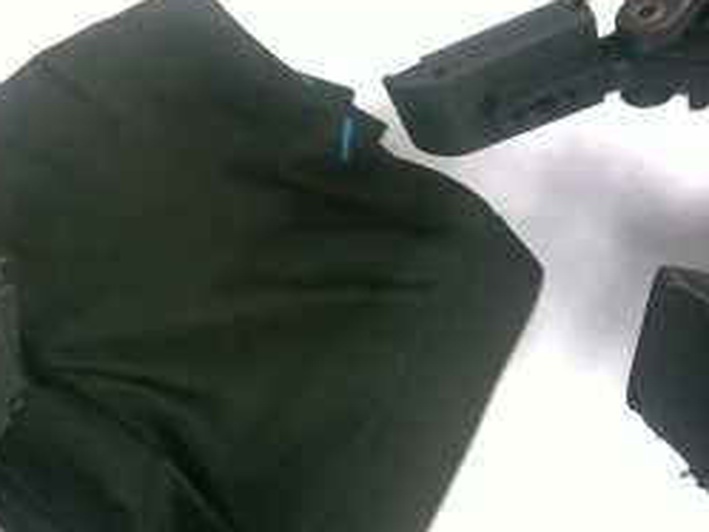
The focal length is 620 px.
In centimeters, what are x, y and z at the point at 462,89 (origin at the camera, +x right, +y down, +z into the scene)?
(2.2, -3.6, 13.1)

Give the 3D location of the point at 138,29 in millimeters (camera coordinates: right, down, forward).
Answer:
(-87, -96, 239)

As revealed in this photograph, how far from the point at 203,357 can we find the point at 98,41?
13.8 cm

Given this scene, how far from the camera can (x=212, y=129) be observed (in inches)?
9.39

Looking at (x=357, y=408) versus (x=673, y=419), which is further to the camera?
(x=357, y=408)

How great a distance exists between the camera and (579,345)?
249mm

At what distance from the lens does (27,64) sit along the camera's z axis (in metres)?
0.221

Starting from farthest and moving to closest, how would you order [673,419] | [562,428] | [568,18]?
[562,428], [568,18], [673,419]

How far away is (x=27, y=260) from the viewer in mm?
182

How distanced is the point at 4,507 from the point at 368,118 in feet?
0.646

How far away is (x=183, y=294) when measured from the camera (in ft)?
0.642

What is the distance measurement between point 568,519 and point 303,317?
0.350 feet

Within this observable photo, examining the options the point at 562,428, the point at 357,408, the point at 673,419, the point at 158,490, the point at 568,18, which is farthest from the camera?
the point at 562,428

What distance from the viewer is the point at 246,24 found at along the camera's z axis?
28.8 centimetres

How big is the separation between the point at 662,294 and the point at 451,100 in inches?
2.45

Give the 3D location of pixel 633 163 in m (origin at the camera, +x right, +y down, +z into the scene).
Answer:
(0.132, -0.050, 0.318)

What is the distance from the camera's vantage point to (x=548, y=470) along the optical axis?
0.217 m

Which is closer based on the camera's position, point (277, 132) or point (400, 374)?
point (400, 374)

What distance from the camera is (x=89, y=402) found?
0.159 m

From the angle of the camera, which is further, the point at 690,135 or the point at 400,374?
the point at 690,135

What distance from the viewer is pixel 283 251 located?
219 millimetres

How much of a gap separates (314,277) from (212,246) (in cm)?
3.8

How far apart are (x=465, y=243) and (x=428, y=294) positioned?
0.026 m
